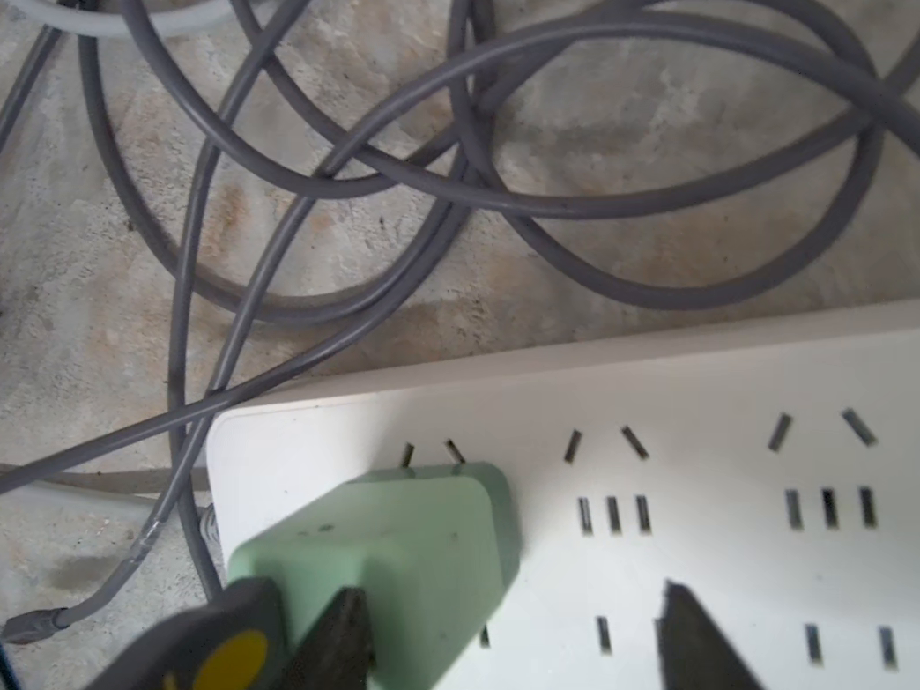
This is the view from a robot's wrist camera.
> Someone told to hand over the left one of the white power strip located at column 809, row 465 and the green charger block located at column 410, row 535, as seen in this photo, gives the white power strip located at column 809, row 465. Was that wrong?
yes
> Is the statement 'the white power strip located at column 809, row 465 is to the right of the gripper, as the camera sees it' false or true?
true
